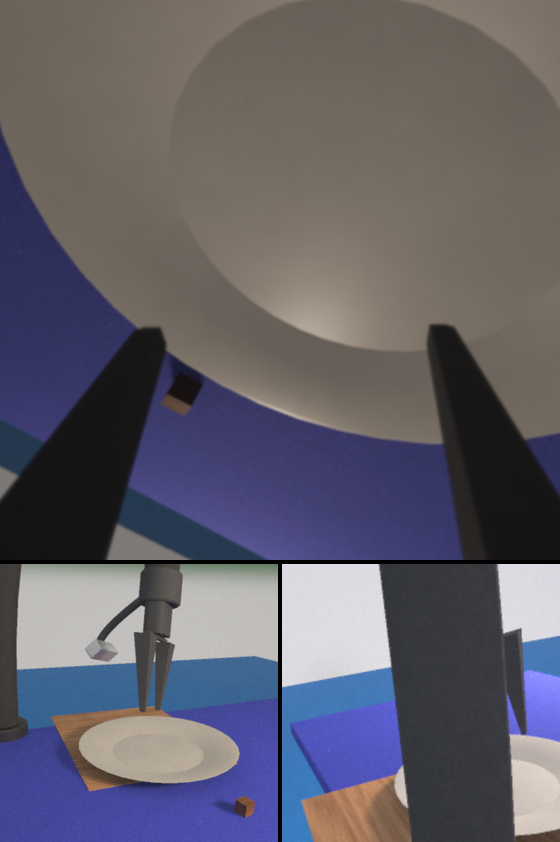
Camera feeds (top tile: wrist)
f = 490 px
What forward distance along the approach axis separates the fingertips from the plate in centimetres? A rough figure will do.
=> 7 cm
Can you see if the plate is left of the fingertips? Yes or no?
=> No
